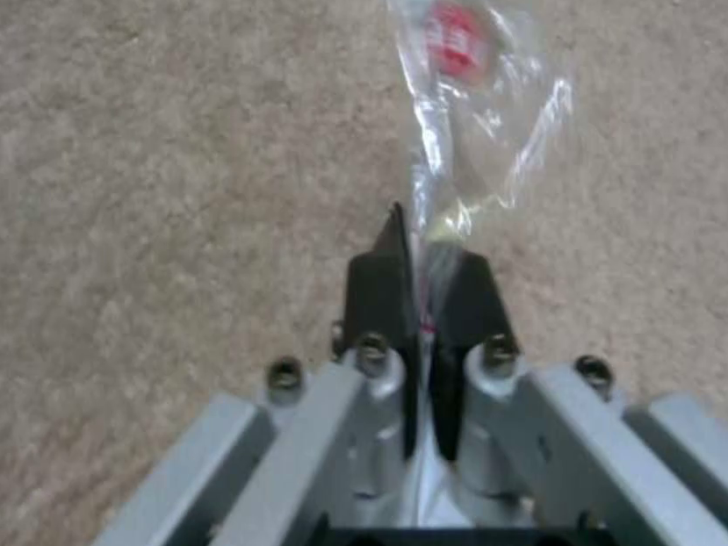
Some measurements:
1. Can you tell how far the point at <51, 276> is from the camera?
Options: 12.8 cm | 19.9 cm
12.8 cm
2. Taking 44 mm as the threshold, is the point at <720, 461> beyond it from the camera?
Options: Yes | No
Yes
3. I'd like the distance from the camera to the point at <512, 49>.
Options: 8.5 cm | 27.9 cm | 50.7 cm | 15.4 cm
15.4 cm
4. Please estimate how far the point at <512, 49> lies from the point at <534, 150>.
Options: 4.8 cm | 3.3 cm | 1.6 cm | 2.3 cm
3.3 cm
